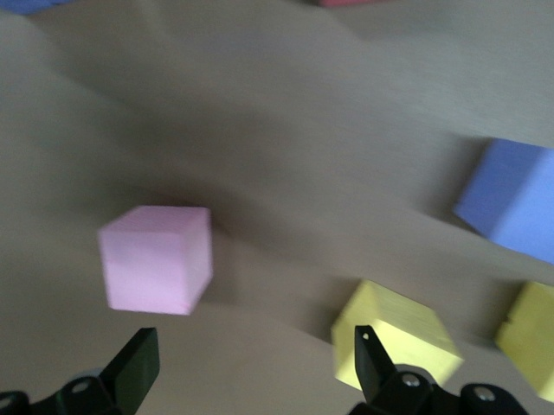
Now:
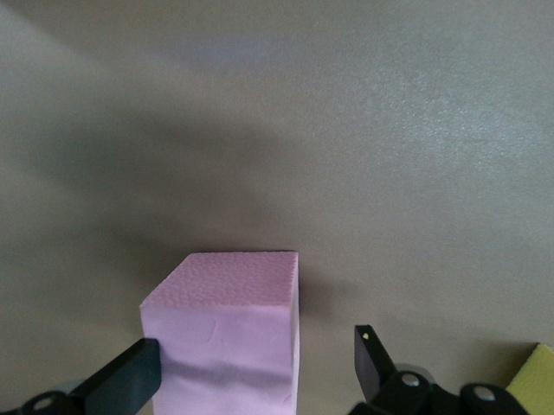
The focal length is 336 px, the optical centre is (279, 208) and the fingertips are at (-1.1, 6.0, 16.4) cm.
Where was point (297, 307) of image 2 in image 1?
[205, 236]
